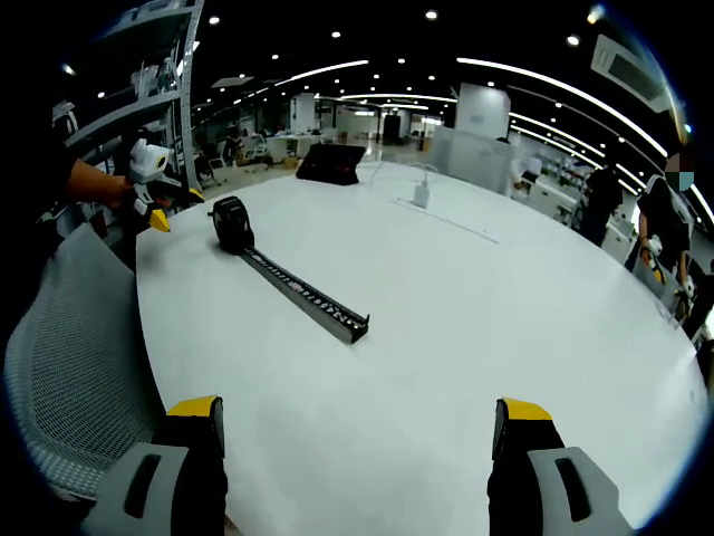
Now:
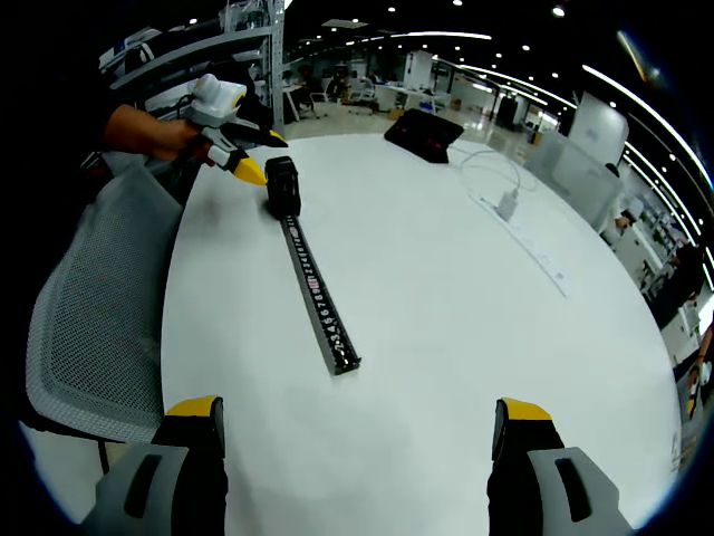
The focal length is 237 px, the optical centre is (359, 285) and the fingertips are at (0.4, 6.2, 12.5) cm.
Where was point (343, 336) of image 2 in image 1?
[343, 311]
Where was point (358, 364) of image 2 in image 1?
[367, 325]
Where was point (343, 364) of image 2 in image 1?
[354, 330]
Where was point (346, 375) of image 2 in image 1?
[360, 340]
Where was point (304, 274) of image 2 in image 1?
[282, 282]
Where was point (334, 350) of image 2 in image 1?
[341, 322]
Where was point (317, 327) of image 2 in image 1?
[315, 314]
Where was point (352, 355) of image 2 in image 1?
[359, 319]
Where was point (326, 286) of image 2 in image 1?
[308, 284]
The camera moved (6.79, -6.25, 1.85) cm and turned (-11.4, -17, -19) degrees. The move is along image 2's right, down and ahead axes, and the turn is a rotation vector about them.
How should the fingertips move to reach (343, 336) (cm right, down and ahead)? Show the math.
Match in image 1: (343, 311)
Lens distortion: small
With the camera's turn undone = (343, 311) rotated by (11.4, 17, 19) degrees = (413, 269)
Disparity in x = 413 - 343 = 70 px
Pixels from centre = 413 - 359 = 54 px
Depth = (focal length × move right - pixels from centre × move ahead) / disparity = (237 × 6.79 - 54 × 1.85) / 70 = (1609.23 - 99.9) / 70 = 1509.33 / 70 = 21.6 cm
Right of the camera ≈ -1.5 cm
Down from the camera ≈ 4.8 cm
Offset = (right, down, depth) - fingertips = (-1.5, 4.8, 21.6) - (0.4, 6.2, 12.5) = (-1.9, -1.4, 9.1) cm
Would closing now pinch that exact spot? no
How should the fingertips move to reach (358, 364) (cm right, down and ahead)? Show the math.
Match in image 1: (367, 325)
Lens distortion: small
With the camera's turn undone = (367, 325) rotated by (11.4, 17, 19) degrees = (432, 291)
Disparity in x = 432 - 358 = 74 px
Pixels from centre = 432 - 359 = 73 px
Depth = (focal length × move right - pixels from centre × move ahead) / disparity = (237 × 6.79 - 73 × 1.85) / 74 = (1609.23 - 135.05) / 74 = 1474.18 / 74 = 19.9 cm
Right of the camera ≈ 0.0 cm
Down from the camera ≈ 7.0 cm
Offset = (right, down, depth) - fingertips = (0.0, 7.0, 19.9) - (0.4, 6.2, 12.5) = (-0.4, 0.8, 7.4) cm
Would closing now pinch that exact spot? no
